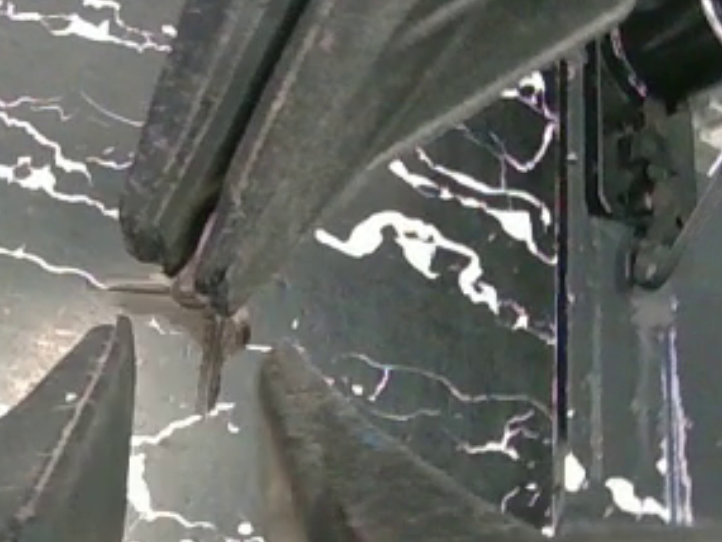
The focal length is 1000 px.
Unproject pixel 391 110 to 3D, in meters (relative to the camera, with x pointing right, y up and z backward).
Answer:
(0.004, 0.021, -0.130)

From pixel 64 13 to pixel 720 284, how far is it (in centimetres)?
36.2

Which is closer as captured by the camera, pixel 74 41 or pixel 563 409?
pixel 74 41

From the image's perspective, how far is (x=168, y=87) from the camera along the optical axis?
112 mm

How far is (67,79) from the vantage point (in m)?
0.35

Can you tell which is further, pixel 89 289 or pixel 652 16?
pixel 652 16

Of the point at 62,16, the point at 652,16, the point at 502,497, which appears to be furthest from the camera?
the point at 652,16

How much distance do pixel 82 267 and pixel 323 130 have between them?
0.815ft

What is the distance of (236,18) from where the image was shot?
107 millimetres

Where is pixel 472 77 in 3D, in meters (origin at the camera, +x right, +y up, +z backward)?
(0.015, 0.027, -0.139)

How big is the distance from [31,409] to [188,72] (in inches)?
1.63

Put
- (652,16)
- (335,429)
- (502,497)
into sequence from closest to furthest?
(335,429) → (502,497) → (652,16)

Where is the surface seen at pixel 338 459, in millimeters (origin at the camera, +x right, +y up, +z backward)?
(-2, -18, -96)

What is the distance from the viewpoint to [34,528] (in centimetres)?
7.6

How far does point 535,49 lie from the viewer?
0.14 m

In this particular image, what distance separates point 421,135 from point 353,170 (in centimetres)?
1.3

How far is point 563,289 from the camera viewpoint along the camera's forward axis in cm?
47.7

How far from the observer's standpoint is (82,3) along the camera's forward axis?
1.195ft

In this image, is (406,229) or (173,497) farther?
(406,229)

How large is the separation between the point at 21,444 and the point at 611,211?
1.438 feet

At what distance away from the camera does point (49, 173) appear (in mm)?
339

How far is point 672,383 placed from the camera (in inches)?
19.75

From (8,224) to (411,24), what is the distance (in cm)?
24.7
